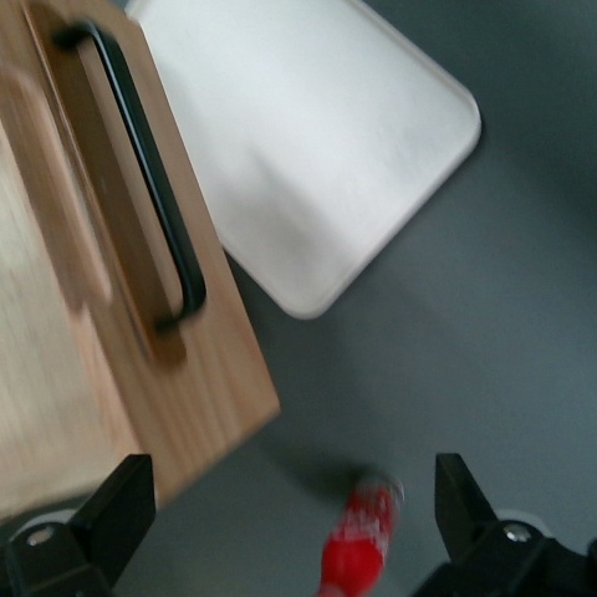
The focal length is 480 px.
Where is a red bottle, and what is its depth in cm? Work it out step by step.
Location: (356, 547)
Opposite edges: (332, 531), (387, 546)
Span in the image = sqrt((387 - 332)^2 + (546 - 531)^2) = 57 px
True span ≈ 4.8 cm
Depth = focal length * true span / span in the image = 480 * 4.8 / 57 = 40.4 cm
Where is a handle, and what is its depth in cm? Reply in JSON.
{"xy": [74, 34], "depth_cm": 24.6}
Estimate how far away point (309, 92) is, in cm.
47.5
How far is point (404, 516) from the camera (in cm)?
49.7
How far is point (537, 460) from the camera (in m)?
0.449
